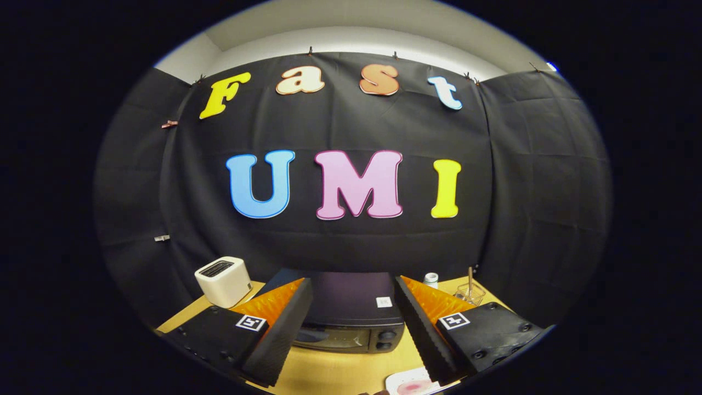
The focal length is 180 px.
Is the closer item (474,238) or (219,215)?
(219,215)

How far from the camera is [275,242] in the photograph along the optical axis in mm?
721

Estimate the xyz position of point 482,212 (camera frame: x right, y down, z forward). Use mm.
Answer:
(708, 50, 824)

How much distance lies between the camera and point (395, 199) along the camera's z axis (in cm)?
75.8

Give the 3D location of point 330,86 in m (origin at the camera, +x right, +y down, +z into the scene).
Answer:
(-0.112, -0.620, 0.651)

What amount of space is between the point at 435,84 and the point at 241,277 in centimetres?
138.2

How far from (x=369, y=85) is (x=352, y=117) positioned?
0.232 m

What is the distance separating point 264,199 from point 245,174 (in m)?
0.158

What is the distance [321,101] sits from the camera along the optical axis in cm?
66.3

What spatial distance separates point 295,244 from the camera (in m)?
0.733

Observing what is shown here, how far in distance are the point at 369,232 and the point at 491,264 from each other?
800mm

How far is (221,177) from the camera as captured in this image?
2.135 feet

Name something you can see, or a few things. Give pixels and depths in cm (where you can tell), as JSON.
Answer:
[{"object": "dark toaster oven", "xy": [351, 306], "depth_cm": 32.1}, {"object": "clear glass holder", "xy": [470, 291]}, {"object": "wooden table", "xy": [340, 373]}, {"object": "cream two-slot toaster", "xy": [224, 281], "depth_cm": 41.7}, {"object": "small white jar", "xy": [430, 280], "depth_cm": 42.6}, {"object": "white plate", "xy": [412, 384]}]

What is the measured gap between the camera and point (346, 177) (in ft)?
2.374

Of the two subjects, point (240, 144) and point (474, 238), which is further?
point (474, 238)

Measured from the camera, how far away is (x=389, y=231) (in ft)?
2.532

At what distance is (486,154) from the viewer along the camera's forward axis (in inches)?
30.81
